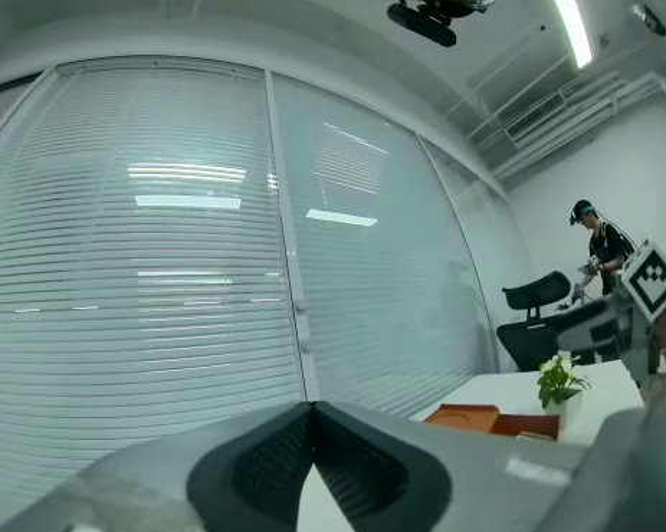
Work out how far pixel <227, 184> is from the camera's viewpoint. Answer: ~56.0 cm
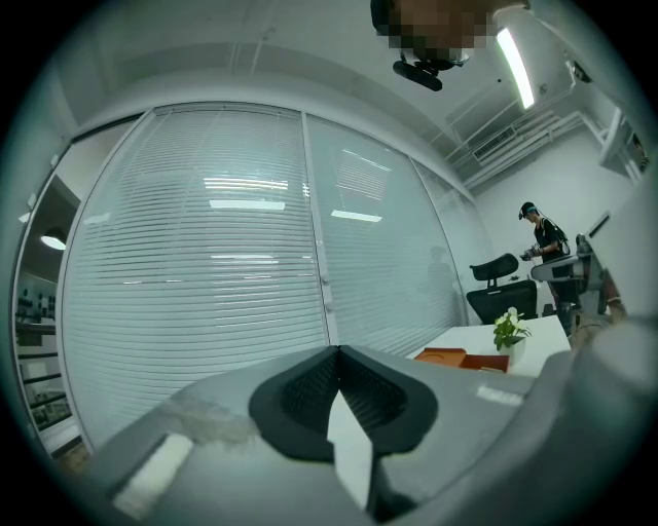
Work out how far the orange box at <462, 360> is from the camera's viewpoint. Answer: ~28.8 cm
